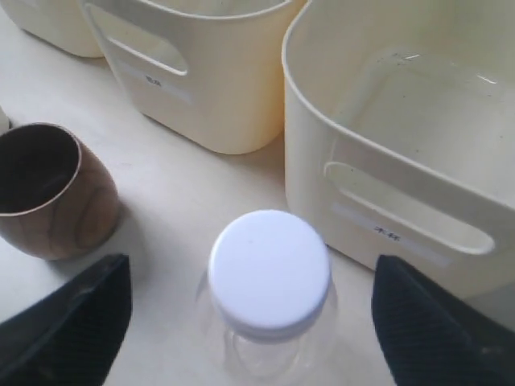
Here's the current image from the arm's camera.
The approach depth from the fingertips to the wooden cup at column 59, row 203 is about 11 cm.
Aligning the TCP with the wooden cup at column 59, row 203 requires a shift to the left.
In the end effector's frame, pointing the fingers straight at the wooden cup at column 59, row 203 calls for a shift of 11 cm to the left and 2 cm down.
